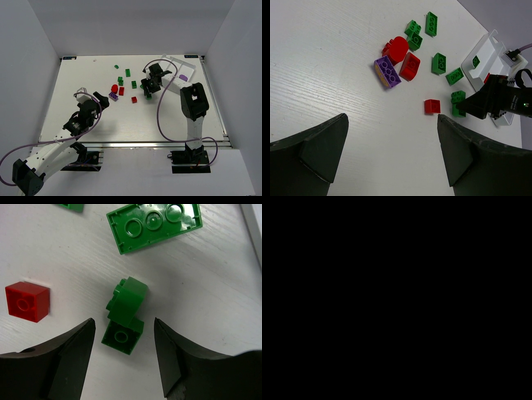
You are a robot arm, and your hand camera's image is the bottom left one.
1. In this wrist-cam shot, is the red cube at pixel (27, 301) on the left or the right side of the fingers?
Going by the photo, left.
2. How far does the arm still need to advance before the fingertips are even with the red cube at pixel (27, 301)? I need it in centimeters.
The red cube at pixel (27, 301): 1.8 centimeters.
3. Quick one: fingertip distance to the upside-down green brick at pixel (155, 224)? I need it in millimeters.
I estimate 86 millimeters.
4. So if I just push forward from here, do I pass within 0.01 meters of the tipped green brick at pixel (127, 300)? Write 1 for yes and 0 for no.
0
